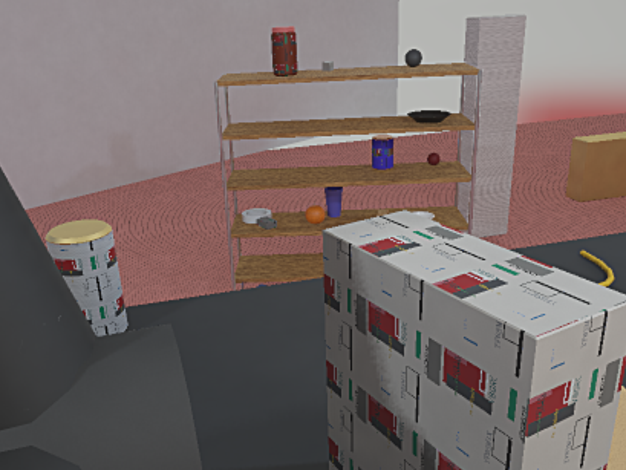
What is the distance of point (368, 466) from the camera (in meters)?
0.401

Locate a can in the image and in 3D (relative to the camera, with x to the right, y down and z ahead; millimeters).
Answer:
(91,271), at (-224, 37, 634)

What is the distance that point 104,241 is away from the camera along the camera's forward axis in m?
0.639

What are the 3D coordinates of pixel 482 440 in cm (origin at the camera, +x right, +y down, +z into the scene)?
(8.0, 9.7, 29.9)

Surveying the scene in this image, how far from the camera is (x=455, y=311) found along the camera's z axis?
0.298 m

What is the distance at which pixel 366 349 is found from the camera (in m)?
0.373

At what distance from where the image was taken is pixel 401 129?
2057 mm

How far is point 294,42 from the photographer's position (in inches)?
80.30

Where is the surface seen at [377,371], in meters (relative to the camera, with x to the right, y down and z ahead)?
(0.037, 0.079, 0.368)

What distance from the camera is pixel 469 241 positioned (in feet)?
1.188

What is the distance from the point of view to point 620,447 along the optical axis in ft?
1.397

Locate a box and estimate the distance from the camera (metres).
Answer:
[472,414], 0.302 metres
